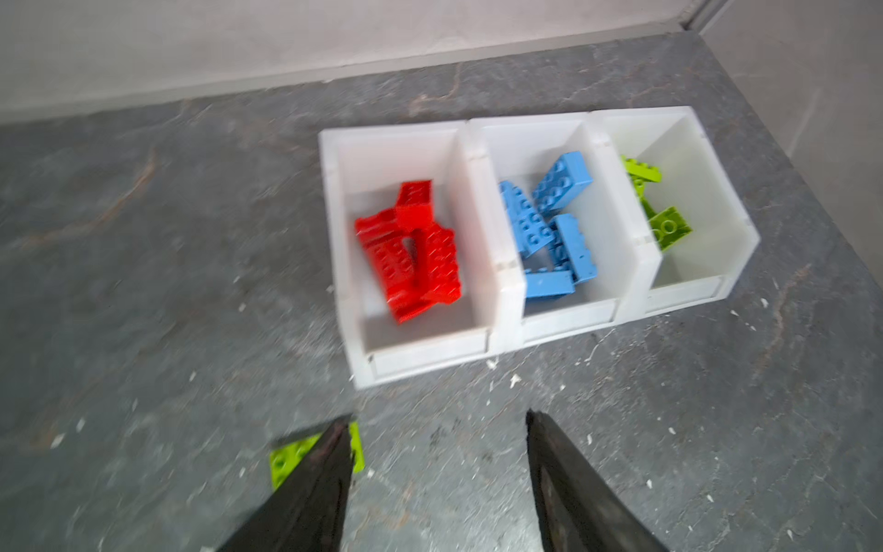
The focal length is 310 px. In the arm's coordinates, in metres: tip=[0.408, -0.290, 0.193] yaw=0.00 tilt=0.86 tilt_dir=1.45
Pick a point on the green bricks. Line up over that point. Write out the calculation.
Green bricks: pixel (668, 227)
Going straight down, the gripper lands at: (407, 413)
Gap right in the image ≈ 0.265 m
Gap up in the image ≈ 0.163 m
Image right, in the arm's axes = (cos(yaw), sin(yaw)) = (cos(0.00), sin(0.00)) = (1.000, 0.000)
Image up, in the arm's axes = (-sin(yaw), cos(yaw)) = (0.000, 1.000)
Move = gap right · image right + gap up · image up = 0.265 · (1.000, 0.000) + 0.163 · (0.000, 1.000) = (0.265, 0.163) m
New position = tip + move = (0.408, -0.290) + (0.265, 0.163) = (0.673, -0.127) m
Distance to move = √(0.265² + 0.163²) = 0.311 m
Lined up to begin with (within 0.02 m)? 0.311 ≥ 0.02, so no
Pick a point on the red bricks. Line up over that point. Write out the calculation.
Red bricks: pixel (411, 254)
Going straight down, the gripper lands at: (407, 413)
Gap right in the image ≈ -0.001 m
Gap up in the image ≈ 0.126 m
Image right, in the arm's axes = (cos(yaw), sin(yaw)) = (cos(0.00), sin(0.00)) = (1.000, 0.000)
Image up, in the arm's axes = (-sin(yaw), cos(yaw)) = (0.000, 1.000)
Move = gap right · image right + gap up · image up = -0.001 · (1.000, 0.000) + 0.126 · (0.000, 1.000) = (-0.001, 0.126) m
New position = tip + move = (0.408, -0.290) + (-0.001, 0.126) = (0.407, -0.164) m
Distance to move = √((-0.001)² + 0.126²) = 0.126 m
Lined up to begin with (within 0.02 m)? 0.126 ≥ 0.02, so no
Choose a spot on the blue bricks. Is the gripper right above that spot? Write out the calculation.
Blue bricks: pixel (549, 224)
Going straight down, the gripper lands at: (407, 413)
Gap right in the image ≈ 0.138 m
Gap up in the image ≈ 0.163 m
Image right, in the arm's axes = (cos(yaw), sin(yaw)) = (cos(0.00), sin(0.00)) = (1.000, 0.000)
Image up, in the arm's axes = (-sin(yaw), cos(yaw)) = (0.000, 1.000)
Move = gap right · image right + gap up · image up = 0.138 · (1.000, 0.000) + 0.163 · (0.000, 1.000) = (0.138, 0.163) m
New position = tip + move = (0.408, -0.290) + (0.138, 0.163) = (0.546, -0.127) m
Distance to move = √(0.138² + 0.163²) = 0.214 m
Lined up (within 0.02 m)? 0.214 ≥ 0.02, so no
